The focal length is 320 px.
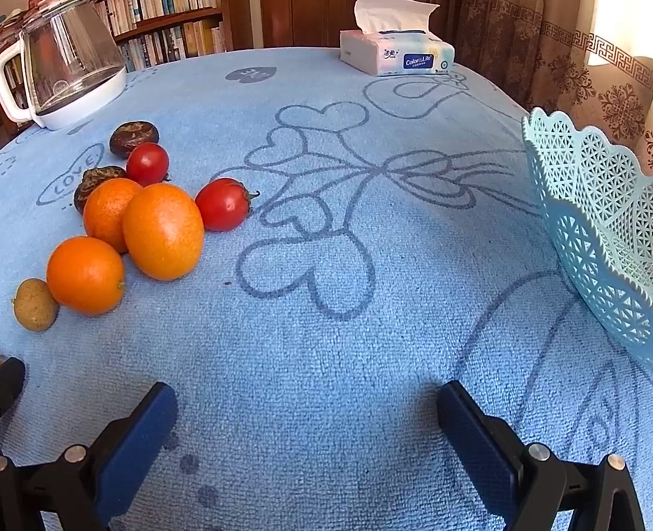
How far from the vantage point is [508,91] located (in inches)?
30.65

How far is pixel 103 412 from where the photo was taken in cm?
9.3

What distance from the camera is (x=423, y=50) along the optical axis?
32.2 cm

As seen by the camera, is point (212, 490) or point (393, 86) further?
point (393, 86)

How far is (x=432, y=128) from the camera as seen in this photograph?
0.239 m

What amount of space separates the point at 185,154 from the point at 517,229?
22.7 centimetres

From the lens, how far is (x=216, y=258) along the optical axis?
0.477 feet

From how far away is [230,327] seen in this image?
12.1cm

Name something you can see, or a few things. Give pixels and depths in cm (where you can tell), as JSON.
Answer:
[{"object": "tissue box", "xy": [396, 52], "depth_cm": 31.3}, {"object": "lacy turquoise basket", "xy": [620, 247]}]

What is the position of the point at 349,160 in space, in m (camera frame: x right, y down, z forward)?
(0.015, -0.067, 0.197)

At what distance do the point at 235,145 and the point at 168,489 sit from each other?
21.1 centimetres

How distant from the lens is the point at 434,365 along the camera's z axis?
0.113 metres

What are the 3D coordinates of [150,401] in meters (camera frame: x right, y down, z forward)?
(-0.055, 0.042, 0.082)

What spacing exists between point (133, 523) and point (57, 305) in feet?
0.370

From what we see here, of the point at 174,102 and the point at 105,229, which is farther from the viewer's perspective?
the point at 174,102

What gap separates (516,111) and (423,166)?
0.229m

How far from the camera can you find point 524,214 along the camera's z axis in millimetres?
178

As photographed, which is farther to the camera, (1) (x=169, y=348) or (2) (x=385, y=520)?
(1) (x=169, y=348)
